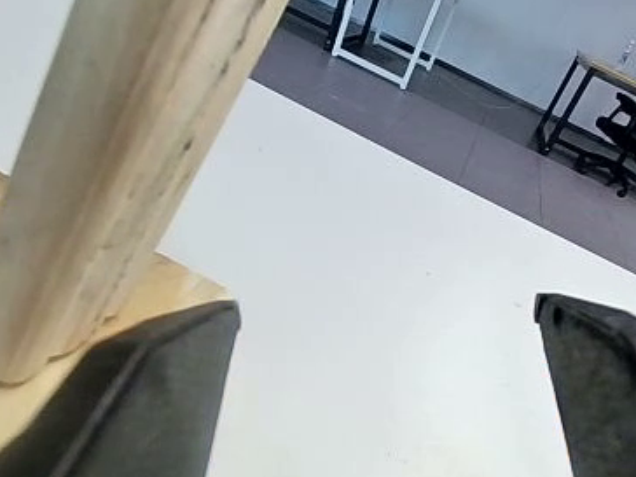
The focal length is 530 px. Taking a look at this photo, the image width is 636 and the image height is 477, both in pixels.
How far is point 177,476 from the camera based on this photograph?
0.262 feet

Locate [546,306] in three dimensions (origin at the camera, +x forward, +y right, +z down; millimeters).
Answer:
(94, 43, 13)

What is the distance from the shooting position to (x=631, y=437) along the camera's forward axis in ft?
0.201

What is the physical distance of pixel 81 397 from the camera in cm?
6.8

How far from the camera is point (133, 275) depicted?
132 millimetres

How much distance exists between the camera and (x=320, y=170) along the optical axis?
33.3 cm

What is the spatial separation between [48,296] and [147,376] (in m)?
0.049

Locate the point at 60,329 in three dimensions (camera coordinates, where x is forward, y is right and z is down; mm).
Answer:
(117, -51, 19)

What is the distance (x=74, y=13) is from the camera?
91 millimetres

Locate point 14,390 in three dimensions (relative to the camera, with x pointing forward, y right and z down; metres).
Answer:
(0.123, -0.062, 0.032)

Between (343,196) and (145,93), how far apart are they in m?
0.225

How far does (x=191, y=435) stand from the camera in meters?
0.085

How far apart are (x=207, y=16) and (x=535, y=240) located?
306mm

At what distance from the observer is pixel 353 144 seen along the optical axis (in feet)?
1.249

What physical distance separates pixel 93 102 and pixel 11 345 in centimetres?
5.5

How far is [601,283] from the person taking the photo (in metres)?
0.323
